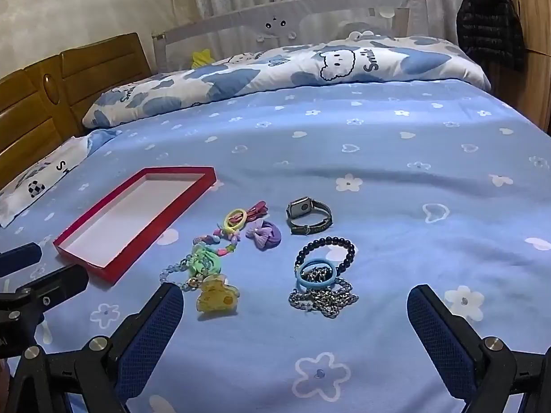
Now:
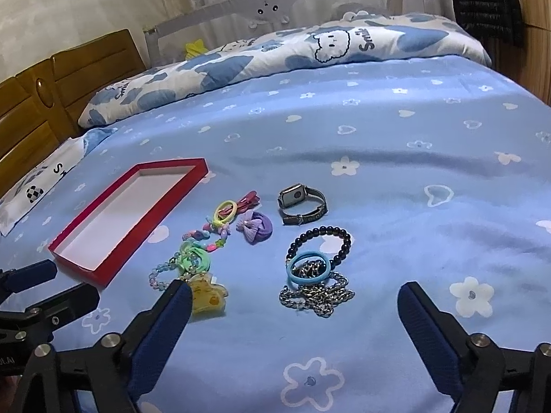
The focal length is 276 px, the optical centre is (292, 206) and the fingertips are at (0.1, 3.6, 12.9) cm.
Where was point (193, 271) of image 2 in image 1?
[206, 273]
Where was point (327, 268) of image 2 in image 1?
[333, 274]
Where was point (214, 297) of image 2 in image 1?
[228, 297]
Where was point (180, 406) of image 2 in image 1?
[192, 398]
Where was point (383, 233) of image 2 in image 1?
[384, 245]
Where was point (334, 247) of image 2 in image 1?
[340, 256]
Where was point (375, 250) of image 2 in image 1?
[378, 260]
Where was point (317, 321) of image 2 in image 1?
[324, 321]
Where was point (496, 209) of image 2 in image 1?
[488, 227]
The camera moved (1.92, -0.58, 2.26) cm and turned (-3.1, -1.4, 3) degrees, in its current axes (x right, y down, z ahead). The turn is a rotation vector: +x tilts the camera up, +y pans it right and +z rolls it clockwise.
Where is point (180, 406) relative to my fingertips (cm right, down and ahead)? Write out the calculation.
In image 1: (192, 398)
Lens distortion: too large to triangulate
Depth by eye ≈ 16.1 cm
Right of the camera ≈ -8.8 cm
Down from the camera ≈ 15.7 cm
Offset = (right, down, depth) − fingertips = (-8.8, 15.7, 16.1) − (0.1, 3.6, 12.9) = (-8.9, 12.1, 3.2) cm
Would the fingertips close on that exact spot? no
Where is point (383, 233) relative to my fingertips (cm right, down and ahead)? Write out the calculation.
In image 1: (384, 245)
Lens distortion: too large to triangulate
Depth by eye ≈ 27.2 cm
Right of the camera ≈ 9.2 cm
Down from the camera ≈ 2.9 cm
Offset = (right, down, depth) − fingertips = (9.2, 2.9, 27.2) − (0.1, 3.6, 12.9) = (9.1, -0.7, 14.3) cm
Would the fingertips close on that exact spot? no
